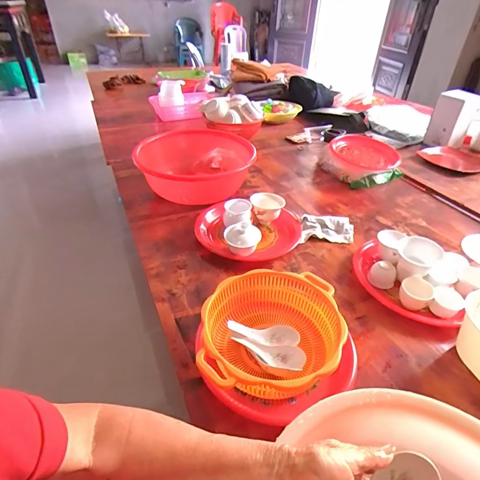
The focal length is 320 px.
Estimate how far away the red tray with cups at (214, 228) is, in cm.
79.8
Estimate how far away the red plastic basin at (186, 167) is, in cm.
98.9
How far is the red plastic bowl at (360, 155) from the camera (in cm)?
111.3
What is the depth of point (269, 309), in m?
0.49
